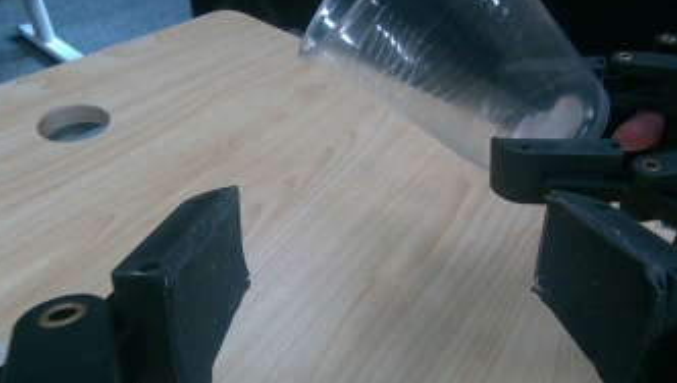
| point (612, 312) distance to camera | 3 inches |
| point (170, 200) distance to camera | 12 inches |
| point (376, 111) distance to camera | 16 inches |
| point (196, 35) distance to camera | 19 inches |
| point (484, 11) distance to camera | 5 inches |
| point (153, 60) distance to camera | 17 inches |
